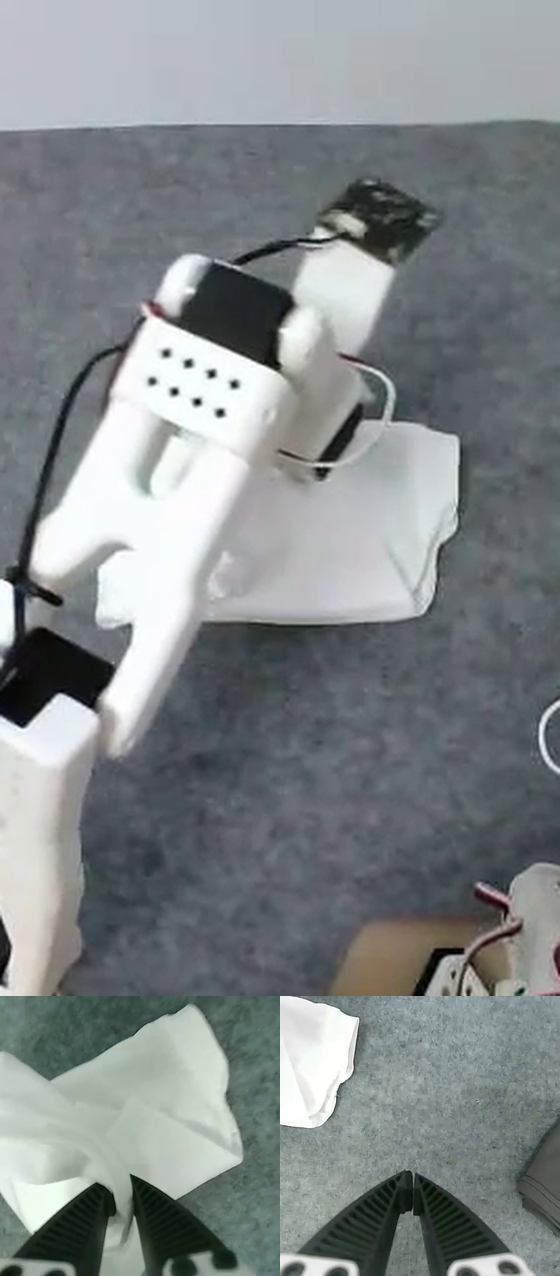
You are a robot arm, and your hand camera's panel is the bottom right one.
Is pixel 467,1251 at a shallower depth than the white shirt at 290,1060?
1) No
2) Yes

2

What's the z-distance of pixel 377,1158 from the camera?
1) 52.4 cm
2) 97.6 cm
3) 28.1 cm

3

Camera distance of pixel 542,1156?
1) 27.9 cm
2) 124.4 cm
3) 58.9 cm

1

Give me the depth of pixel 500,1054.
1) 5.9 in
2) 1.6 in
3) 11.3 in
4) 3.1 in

3

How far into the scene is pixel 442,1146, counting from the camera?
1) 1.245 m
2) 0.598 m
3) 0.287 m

3

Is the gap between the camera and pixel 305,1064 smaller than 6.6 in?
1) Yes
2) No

2

